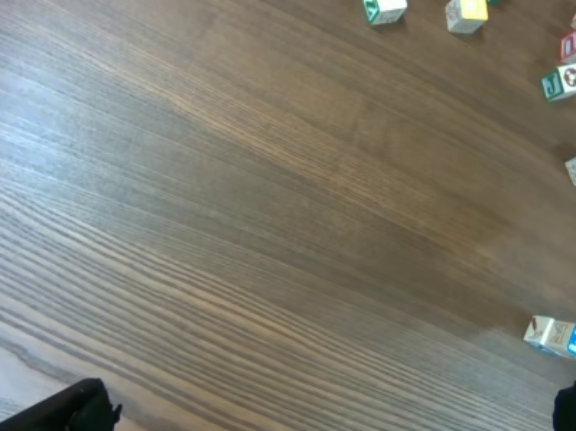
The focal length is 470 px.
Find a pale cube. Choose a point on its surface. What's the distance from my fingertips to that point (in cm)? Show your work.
Where the fingertips would meet: at (336, 404), depth ≈ 9.5 cm
Pale cube: at (384, 0), depth ≈ 45.3 cm
Ahead = object depth - fingertip depth = 45.3 - 9.5 = 35.8 cm
Right of the fingertips ≈ 4.3 cm
Down from the fingertips ≈ -26.6 cm
Straight-line distance = √(ahead² + right² + down²) = √(35.8² + 4.3² + (-26.6)²) = 44.8 cm
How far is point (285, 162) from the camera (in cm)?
44.2
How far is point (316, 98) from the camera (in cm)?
45.6
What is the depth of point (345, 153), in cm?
46.0
